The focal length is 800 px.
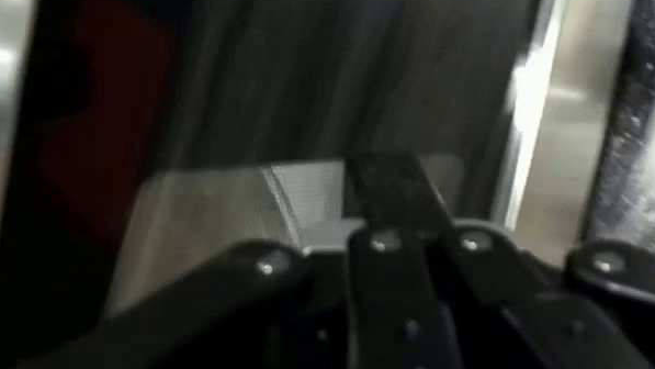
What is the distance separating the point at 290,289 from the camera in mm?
119

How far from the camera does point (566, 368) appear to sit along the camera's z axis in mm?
96

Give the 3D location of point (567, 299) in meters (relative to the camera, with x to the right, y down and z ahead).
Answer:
(0.030, 0.014, 0.109)

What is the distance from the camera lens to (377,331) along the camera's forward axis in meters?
0.100

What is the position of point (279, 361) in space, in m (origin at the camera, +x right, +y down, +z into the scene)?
(-0.008, 0.027, 0.125)

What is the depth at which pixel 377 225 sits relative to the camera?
0.138 metres

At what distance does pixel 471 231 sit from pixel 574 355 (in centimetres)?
3.8

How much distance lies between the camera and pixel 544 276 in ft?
0.423

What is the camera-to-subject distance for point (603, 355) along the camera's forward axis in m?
0.099

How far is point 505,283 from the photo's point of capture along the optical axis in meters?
0.119

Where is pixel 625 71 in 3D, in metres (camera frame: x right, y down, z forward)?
(0.137, -0.053, 0.390)

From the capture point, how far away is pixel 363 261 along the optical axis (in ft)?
0.404

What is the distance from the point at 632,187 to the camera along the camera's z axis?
39.3 cm
